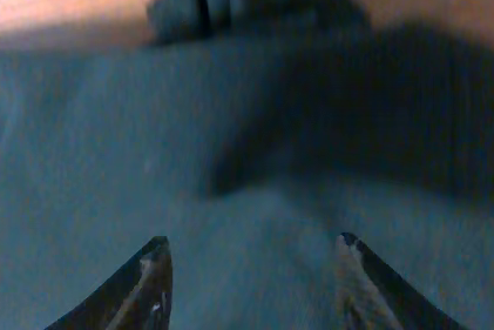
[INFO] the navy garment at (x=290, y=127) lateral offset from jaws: 0.6 in right
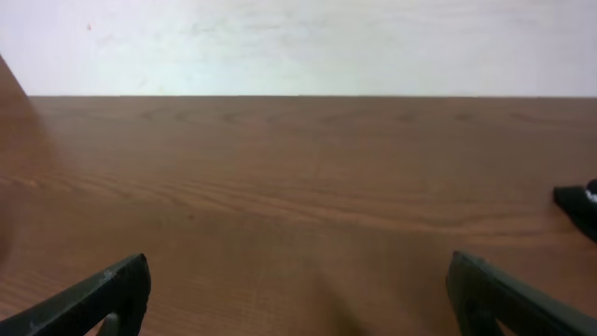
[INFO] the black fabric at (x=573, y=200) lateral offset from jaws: 11.4 in right
